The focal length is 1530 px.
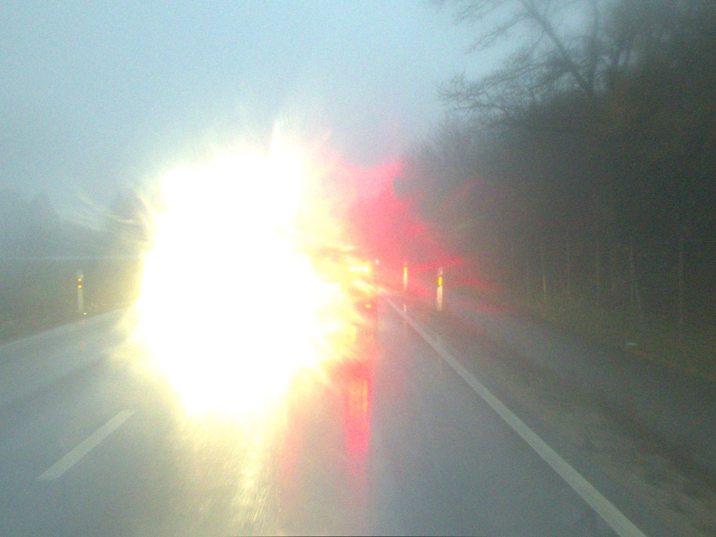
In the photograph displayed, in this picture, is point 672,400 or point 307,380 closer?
point 672,400

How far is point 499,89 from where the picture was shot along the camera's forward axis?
40459mm

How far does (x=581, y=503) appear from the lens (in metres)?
9.59

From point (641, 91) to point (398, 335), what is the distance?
6.34 metres

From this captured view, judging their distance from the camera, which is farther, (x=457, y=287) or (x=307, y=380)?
(x=457, y=287)

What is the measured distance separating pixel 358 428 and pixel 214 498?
14.7 meters

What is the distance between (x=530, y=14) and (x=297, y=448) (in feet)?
64.2

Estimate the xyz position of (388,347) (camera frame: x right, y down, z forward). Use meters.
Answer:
(0.48, 1.21, 23.79)

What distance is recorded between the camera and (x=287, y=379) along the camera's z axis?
23.8 metres

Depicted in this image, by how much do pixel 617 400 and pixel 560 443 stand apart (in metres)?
3.04

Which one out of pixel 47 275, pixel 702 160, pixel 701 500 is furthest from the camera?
pixel 47 275

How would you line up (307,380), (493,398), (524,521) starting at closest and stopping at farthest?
(524,521)
(493,398)
(307,380)

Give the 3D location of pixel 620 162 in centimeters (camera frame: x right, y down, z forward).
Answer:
(604, -241, 3526)

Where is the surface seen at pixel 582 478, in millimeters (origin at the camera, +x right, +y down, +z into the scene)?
(1459, 1356, 9977)

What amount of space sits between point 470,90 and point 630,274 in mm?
6545

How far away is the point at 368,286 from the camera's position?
78.2 feet

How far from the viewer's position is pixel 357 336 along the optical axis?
78.4ft

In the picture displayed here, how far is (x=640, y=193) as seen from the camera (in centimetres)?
3759

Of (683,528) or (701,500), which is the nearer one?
(683,528)

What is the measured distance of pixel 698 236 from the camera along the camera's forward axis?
98.2 feet

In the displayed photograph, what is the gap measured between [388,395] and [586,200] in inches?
903

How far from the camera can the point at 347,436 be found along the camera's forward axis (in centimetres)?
2371

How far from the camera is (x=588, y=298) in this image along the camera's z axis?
137 ft
